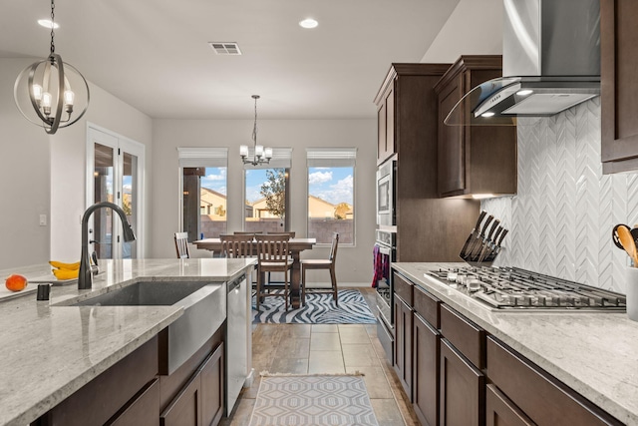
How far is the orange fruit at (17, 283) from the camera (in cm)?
160.3
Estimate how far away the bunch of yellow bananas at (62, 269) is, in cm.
192.2
